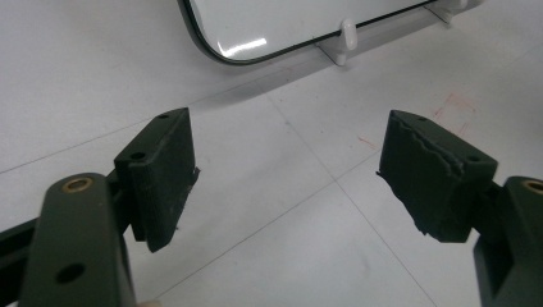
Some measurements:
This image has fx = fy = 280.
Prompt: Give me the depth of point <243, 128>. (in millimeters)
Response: Roughly 178mm.

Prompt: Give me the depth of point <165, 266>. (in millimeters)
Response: Roughly 128mm.

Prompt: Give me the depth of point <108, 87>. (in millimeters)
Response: Roughly 174mm.

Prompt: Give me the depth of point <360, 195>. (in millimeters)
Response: Roughly 171mm.

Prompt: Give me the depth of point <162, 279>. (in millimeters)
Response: Roughly 125mm.

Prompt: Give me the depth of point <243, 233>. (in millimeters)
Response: Roughly 144mm.

